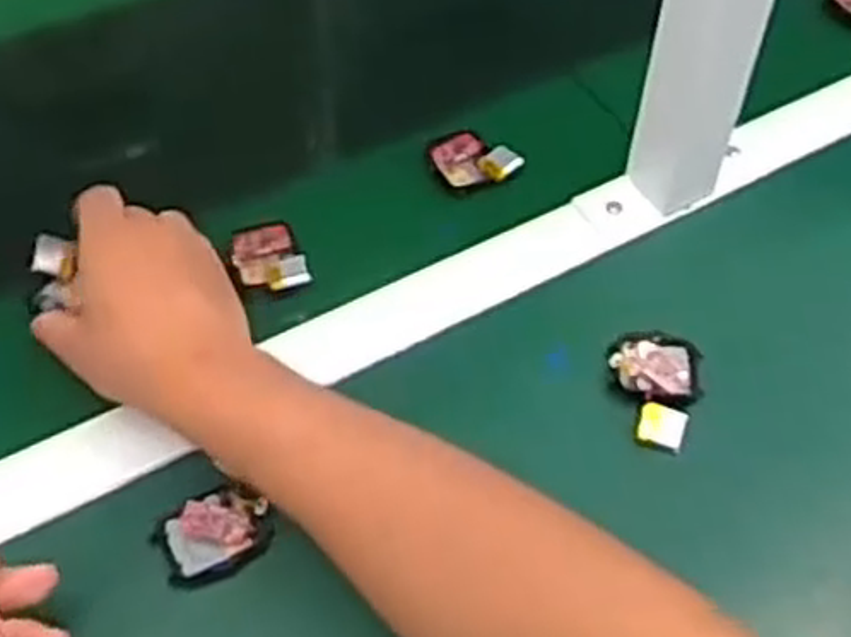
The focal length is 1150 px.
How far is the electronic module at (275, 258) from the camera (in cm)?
64.3
